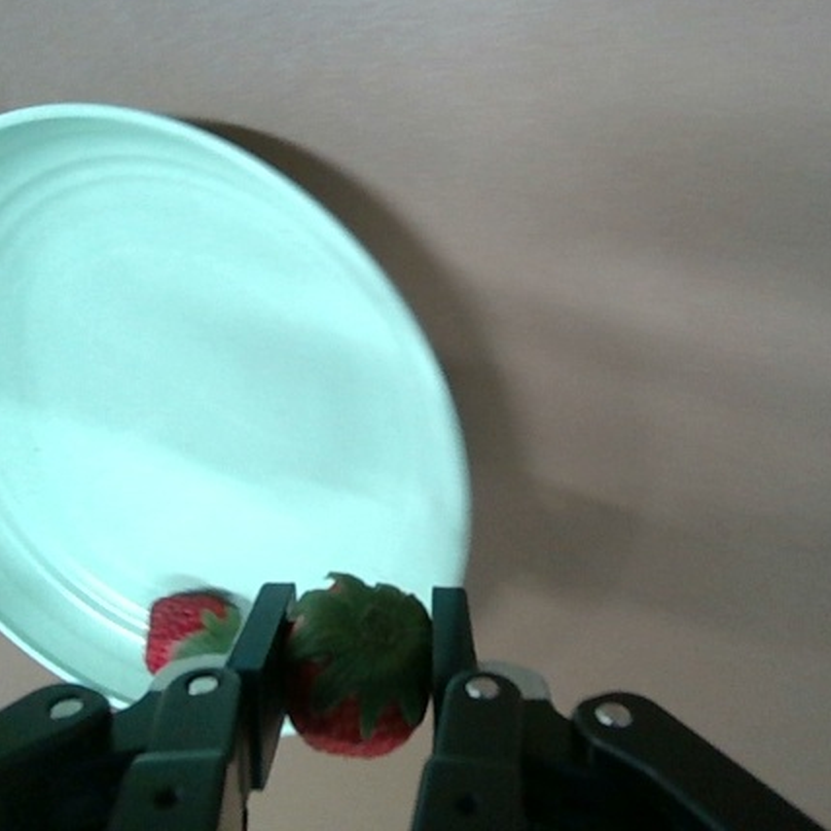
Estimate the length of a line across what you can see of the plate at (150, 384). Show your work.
Physical span: about 15.6 cm
Opposite edges: (55, 106), (220, 586)
Span in pixels = sqrt((220 - 55)^2 + (586 - 106)^2) = 508 px
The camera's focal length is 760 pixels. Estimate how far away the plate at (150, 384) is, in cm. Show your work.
Depth = focal length * physical span / span in pixels = 760 * 15.6 / 508 = 23.3 cm
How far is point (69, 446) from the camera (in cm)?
25.3
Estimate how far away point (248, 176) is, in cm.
18.3
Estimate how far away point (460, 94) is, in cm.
18.1
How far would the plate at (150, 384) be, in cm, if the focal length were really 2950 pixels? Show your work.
Depth = focal length * physical span / span in pixels = 2950 * 15.6 / 508 = 90.6 cm
